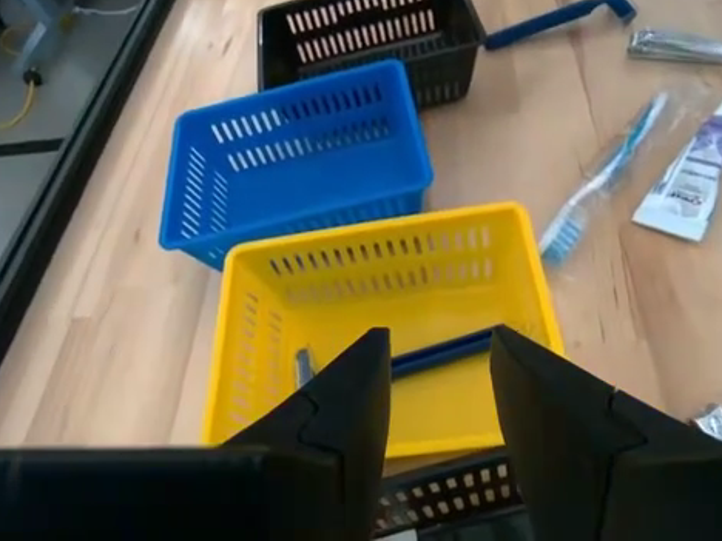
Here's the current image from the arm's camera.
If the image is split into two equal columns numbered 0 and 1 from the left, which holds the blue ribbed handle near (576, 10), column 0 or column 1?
Column 1.
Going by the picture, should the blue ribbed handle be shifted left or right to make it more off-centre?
Right.
